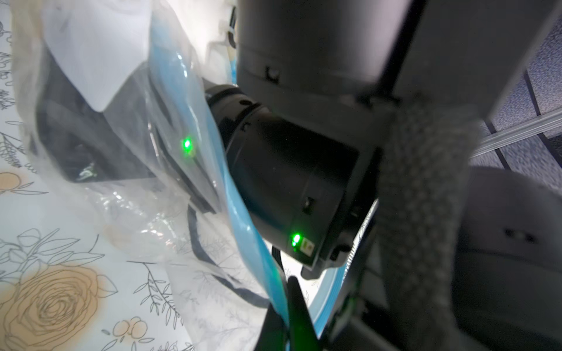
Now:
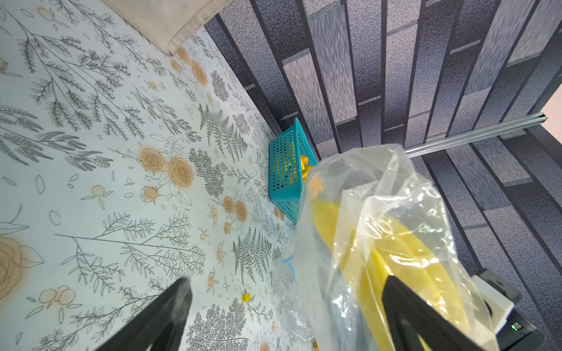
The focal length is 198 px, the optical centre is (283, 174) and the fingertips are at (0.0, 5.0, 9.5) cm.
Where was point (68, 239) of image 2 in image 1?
[140, 265]
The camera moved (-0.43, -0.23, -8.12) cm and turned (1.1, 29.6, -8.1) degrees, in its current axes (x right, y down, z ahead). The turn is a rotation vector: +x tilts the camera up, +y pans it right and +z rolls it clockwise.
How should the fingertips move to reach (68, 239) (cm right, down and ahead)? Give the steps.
Match in image 1: (140, 265)
Lens distortion: small
Corrected for the turn = (140, 265) rotated by (-1.1, -29.6, 8.1) degrees = (-191, 310)
Disparity in x = -191 - 68 = -259 px
Pixels from centre = -191 - 283 = -474 px
Depth = (focal length * move right - pixels from centre * move ahead) / disparity = (198 * (-0.43) - (-474) * (-8.12)) / (-259) = (-85.14 - 3848.88) / (-259) = -3934.02 / (-259) = 15.2 cm
Right of the camera ≈ -16.7 cm
Down from the camera ≈ 4.7 cm
Offset = (right, down, depth) - fingertips = (-16.7, 4.7, 15.2) - (0.0, 5.0, 9.5) = (-16.7, -0.3, 5.7) cm
Would the fingertips close on that exact spot? no
